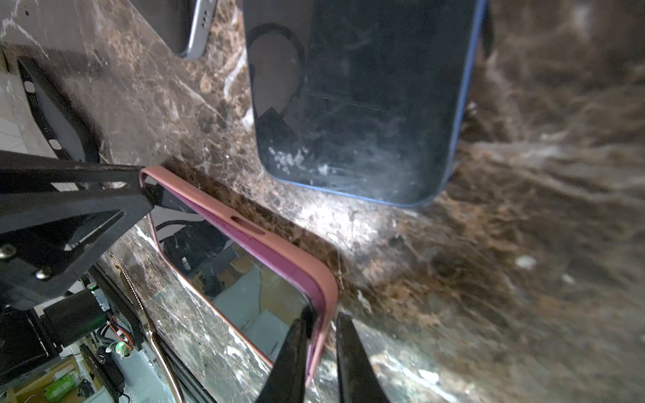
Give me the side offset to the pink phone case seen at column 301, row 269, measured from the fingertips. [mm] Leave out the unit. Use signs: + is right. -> -8
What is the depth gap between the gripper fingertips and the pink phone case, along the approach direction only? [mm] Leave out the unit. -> 10
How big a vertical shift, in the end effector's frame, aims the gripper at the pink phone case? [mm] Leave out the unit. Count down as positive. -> -22
